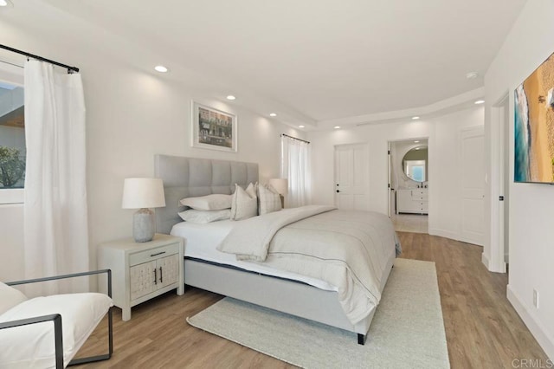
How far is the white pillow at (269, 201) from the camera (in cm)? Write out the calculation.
Opposite edges: (261, 183), (261, 215)
Physical size ≈ 39.9 cm
Apparent size = 215 − 183 = 32 px
Focal length ≈ 260 px
Distance = focal length × physical size ÷ apparent size = 260 × 39.9 ÷ 32 = 324.2 cm
